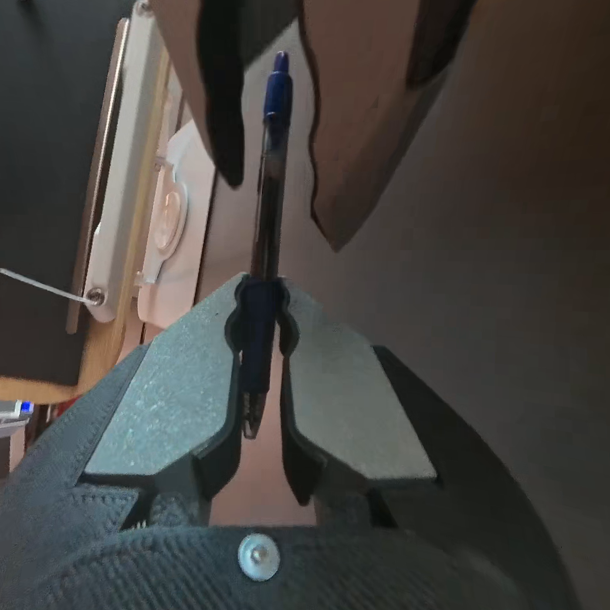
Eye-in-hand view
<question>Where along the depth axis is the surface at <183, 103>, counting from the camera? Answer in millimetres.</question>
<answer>416</answer>
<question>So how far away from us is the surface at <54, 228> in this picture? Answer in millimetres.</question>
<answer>219</answer>
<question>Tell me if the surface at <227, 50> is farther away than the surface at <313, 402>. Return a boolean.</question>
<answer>true</answer>
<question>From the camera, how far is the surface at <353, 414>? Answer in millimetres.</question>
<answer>78</answer>
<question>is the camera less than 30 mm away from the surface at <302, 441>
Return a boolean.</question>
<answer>false</answer>
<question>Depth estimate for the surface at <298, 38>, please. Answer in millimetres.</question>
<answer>248</answer>
